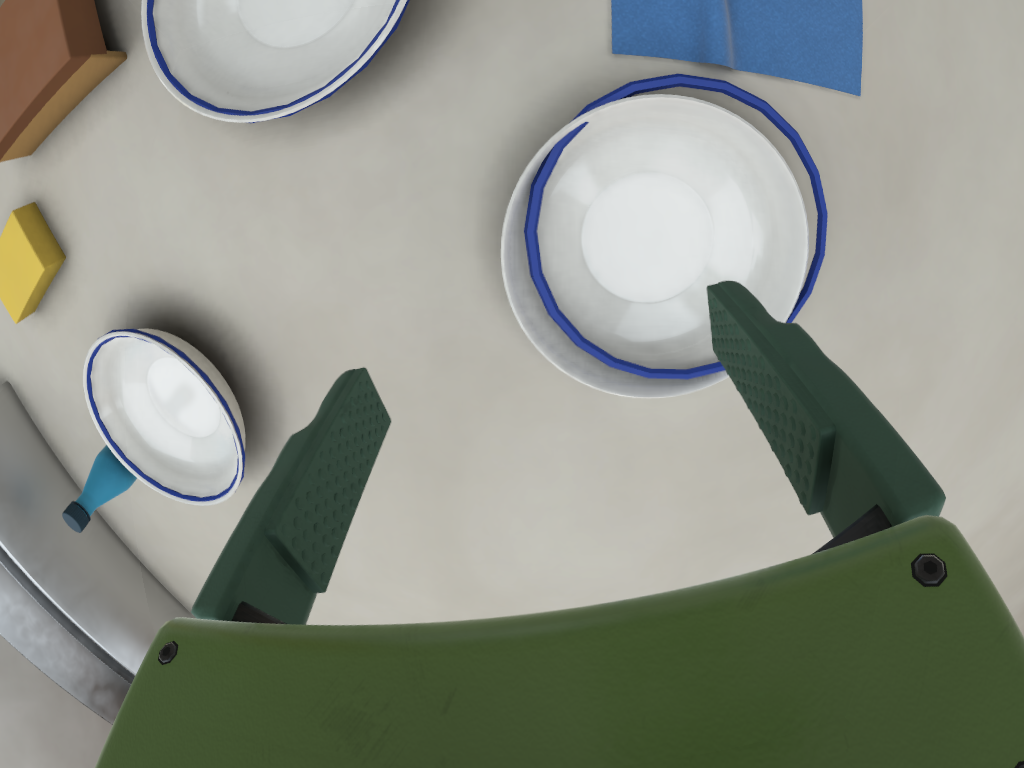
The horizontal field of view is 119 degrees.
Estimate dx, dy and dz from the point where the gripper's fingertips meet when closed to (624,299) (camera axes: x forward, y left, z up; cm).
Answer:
(21.1, -7.6, 5.5)

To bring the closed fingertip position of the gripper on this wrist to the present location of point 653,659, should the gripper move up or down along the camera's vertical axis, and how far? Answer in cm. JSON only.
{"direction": "down", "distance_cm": 3.3}

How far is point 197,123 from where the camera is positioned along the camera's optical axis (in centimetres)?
29.7

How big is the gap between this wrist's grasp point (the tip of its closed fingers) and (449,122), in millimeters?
237

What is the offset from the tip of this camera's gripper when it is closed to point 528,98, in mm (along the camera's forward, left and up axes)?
(146, -3, 183)

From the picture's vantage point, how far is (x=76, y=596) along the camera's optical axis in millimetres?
480

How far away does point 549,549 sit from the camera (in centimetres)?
51.7

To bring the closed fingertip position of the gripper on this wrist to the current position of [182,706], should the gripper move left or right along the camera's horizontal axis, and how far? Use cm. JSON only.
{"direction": "left", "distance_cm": 4.9}

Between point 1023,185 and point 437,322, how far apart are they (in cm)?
58.8

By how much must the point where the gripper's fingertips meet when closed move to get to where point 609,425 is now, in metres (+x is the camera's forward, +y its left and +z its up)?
(0.281, -0.078, -0.044)

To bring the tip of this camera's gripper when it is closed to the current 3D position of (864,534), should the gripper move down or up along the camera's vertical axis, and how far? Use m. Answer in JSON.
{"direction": "down", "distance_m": 0.029}

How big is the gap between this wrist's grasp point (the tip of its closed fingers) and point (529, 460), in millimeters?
315

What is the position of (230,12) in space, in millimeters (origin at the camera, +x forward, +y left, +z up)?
(244, 204, 269)

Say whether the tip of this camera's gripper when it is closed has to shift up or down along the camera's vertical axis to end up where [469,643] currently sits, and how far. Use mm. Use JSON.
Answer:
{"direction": "down", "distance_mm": 34}

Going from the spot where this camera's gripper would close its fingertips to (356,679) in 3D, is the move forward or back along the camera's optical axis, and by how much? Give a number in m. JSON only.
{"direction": "back", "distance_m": 0.102}

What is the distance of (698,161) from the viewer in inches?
11.54

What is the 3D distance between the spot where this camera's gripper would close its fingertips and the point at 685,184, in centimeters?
23.8

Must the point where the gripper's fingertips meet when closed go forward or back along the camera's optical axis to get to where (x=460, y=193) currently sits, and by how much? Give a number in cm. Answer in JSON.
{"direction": "forward", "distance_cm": 18.3}

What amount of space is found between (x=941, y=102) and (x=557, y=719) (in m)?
0.486

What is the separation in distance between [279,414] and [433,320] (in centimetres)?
19.0
